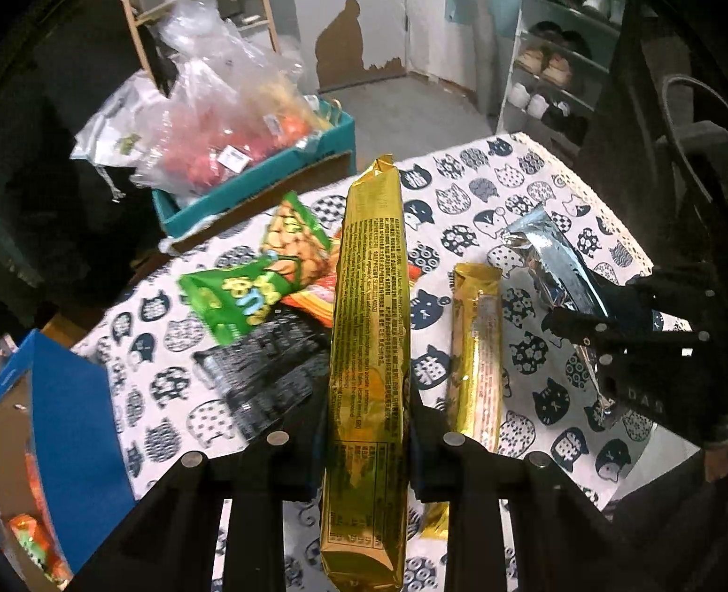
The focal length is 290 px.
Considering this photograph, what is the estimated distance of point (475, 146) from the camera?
0.326m

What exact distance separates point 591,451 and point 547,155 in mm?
373

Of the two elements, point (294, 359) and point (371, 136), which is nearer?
point (294, 359)

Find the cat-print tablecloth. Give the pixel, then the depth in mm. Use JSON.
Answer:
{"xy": [483, 190], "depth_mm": 307}

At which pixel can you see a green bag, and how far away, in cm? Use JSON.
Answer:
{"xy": [238, 298], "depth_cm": 20.0}

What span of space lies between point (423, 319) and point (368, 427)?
160 millimetres

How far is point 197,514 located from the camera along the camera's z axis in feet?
0.150

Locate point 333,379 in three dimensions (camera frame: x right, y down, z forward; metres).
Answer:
(-0.011, 0.031, 0.104)

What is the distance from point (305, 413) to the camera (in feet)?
0.298

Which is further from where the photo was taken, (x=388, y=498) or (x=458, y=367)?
(x=458, y=367)

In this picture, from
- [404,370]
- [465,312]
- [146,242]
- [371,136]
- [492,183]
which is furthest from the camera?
[371,136]

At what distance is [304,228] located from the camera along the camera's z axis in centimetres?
22.9

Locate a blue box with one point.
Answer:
(69, 439)

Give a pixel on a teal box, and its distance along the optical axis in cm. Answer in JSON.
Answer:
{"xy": [252, 199], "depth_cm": 40.0}

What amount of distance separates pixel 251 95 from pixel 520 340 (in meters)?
0.464

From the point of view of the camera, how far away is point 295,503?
0.541ft

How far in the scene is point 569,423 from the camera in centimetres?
17.7

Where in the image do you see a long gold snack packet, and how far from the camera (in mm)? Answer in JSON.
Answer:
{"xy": [370, 322], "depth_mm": 111}

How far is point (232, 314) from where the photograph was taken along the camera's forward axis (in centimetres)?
20.5

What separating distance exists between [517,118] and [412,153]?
1.621 ft

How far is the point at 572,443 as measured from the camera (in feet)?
0.541

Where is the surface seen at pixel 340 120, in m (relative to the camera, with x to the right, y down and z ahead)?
(-0.041, -0.311, 0.441)

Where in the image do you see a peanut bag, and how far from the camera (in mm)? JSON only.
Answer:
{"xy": [295, 242], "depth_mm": 221}
